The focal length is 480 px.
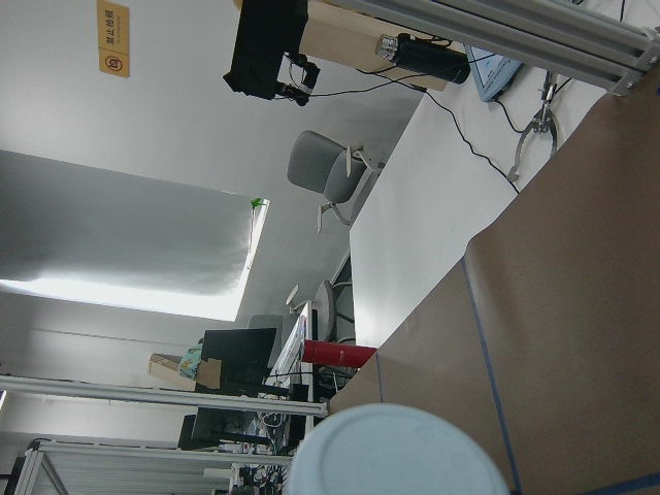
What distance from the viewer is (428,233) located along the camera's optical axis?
1206 millimetres

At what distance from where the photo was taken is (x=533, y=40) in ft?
1.592

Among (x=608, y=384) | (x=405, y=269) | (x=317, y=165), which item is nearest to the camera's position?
(x=608, y=384)

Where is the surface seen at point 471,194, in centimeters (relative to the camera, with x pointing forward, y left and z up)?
(103.9, -30.6, 11.2)

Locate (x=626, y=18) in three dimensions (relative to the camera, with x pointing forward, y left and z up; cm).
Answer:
(70.1, -43.7, 33.7)

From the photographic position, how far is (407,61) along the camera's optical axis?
1112 mm

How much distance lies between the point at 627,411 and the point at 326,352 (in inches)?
36.69

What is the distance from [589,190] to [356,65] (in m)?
0.767

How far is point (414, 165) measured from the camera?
1.369 meters

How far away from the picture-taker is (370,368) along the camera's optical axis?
1159 mm

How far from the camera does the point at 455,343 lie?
0.815 metres

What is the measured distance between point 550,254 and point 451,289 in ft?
0.812

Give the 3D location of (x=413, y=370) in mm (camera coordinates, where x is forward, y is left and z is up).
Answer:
(949, -163, -249)

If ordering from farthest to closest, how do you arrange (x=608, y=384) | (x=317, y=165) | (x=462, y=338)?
(x=317, y=165)
(x=462, y=338)
(x=608, y=384)

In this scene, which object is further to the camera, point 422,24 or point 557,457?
point 557,457

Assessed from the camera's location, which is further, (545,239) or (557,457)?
(545,239)

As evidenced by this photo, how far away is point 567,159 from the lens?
624 mm

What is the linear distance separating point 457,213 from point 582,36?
2.021 feet

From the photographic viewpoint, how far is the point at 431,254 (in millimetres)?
1174

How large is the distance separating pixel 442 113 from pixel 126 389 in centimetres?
111.4

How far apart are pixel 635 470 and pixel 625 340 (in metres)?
0.126

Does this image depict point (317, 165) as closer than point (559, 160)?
No

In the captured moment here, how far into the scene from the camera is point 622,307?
20.02 inches
